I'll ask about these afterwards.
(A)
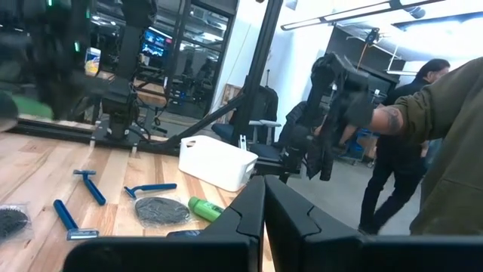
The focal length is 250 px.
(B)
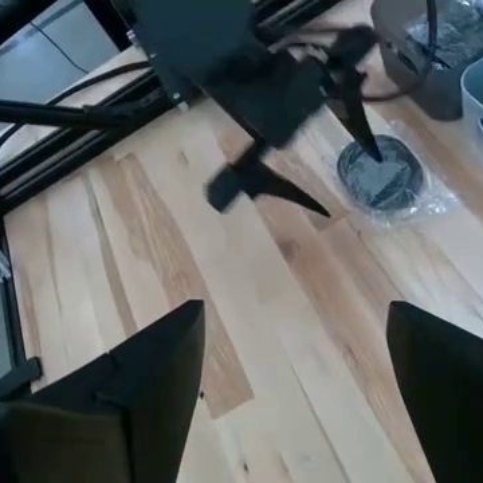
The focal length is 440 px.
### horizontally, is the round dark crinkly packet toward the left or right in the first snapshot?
Left

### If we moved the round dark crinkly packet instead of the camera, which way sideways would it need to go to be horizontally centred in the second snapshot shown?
Left

